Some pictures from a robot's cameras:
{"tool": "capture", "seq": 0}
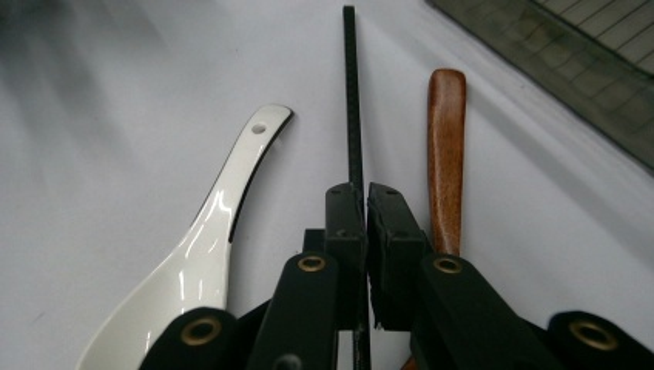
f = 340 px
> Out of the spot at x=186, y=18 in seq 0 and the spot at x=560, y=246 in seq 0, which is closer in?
The spot at x=560, y=246 in seq 0 is nearer the lens.
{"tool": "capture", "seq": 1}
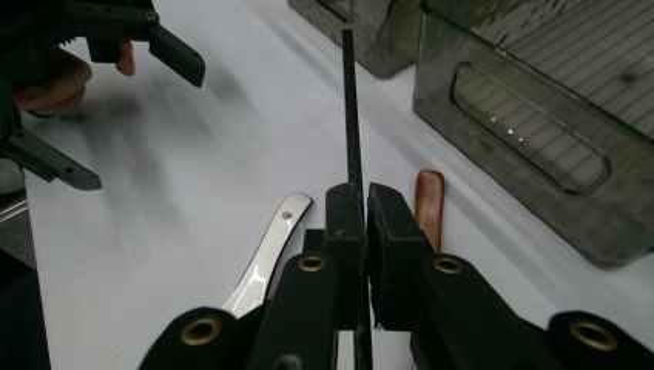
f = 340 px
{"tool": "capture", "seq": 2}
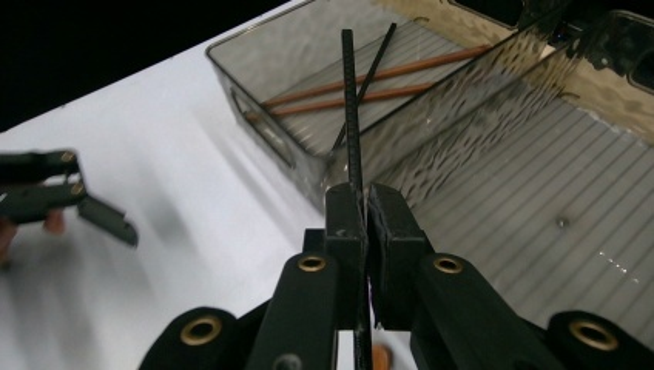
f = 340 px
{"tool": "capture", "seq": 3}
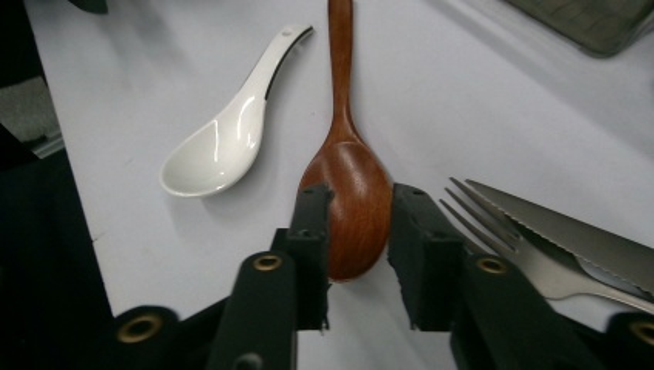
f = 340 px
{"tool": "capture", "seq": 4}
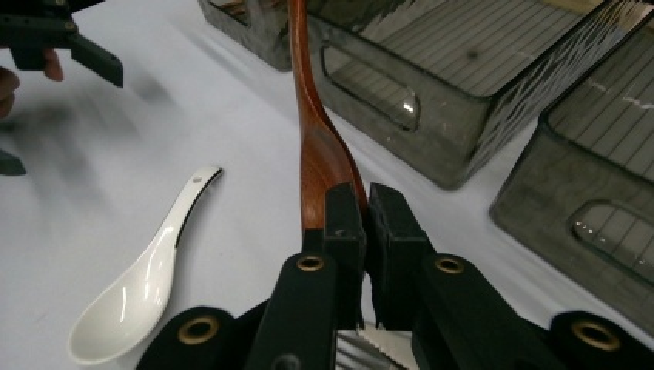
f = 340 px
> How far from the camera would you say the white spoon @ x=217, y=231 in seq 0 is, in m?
Its depth is about 0.128 meters.
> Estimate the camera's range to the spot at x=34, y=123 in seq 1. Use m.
Estimated at 0.289 meters.
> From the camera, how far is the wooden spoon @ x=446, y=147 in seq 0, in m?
The wooden spoon @ x=446, y=147 in seq 0 sits about 0.137 meters away.
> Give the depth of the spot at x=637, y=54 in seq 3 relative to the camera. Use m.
Depth: 0.164 meters.
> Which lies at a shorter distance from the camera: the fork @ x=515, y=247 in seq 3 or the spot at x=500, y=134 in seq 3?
That's the fork @ x=515, y=247 in seq 3.
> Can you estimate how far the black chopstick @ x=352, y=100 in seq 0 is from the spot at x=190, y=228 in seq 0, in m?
roughly 0.089 meters
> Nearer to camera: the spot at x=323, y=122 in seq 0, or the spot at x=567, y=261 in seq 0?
The spot at x=567, y=261 in seq 0 is closest.
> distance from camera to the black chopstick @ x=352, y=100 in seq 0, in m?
The camera is 0.155 meters from the black chopstick @ x=352, y=100 in seq 0.
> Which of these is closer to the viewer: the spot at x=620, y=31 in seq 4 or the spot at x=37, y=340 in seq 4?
The spot at x=37, y=340 in seq 4.
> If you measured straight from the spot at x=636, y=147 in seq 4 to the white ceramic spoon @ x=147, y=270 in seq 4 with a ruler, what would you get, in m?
Somewhere around 0.313 meters.
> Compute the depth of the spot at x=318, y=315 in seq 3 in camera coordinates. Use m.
Its depth is about 0.074 meters.
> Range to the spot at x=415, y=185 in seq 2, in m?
It's about 0.225 meters away.
